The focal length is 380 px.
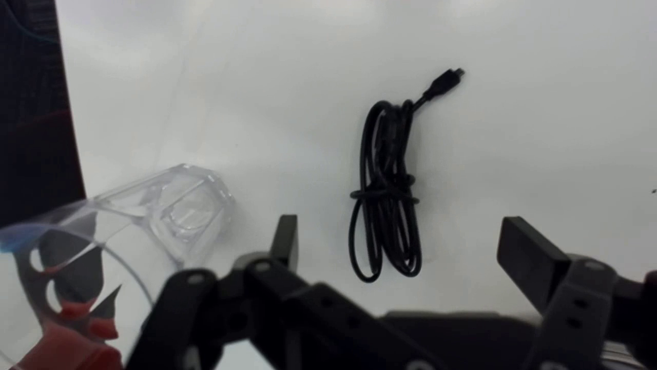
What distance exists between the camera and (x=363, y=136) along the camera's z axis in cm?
27.8

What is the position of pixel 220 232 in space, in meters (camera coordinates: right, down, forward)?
(-0.091, 0.039, 0.316)

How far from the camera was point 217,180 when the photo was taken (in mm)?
312

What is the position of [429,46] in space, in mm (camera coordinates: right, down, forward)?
(72, -99, 268)

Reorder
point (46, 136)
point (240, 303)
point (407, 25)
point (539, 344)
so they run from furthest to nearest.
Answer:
point (46, 136), point (407, 25), point (240, 303), point (539, 344)

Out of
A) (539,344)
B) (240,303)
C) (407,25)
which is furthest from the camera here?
(407,25)

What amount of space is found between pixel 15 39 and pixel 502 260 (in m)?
1.38

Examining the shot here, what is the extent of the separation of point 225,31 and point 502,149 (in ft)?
0.74

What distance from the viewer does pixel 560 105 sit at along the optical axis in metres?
0.27

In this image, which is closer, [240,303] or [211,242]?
[240,303]

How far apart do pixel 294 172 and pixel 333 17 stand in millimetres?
120

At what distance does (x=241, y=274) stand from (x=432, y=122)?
213 millimetres

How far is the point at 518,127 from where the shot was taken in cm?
27.8

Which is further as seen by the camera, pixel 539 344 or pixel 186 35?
pixel 186 35

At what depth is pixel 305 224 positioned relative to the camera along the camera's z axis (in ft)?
1.05

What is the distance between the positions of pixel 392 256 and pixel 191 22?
234mm

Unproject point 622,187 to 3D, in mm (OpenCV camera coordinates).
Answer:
(220, 1, 283)

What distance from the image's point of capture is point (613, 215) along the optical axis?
29.0 cm

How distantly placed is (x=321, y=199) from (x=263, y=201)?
0.161 feet

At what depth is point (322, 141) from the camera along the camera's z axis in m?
0.30

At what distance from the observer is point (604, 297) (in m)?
0.09

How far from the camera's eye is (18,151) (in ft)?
1.96

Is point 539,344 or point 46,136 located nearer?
point 539,344
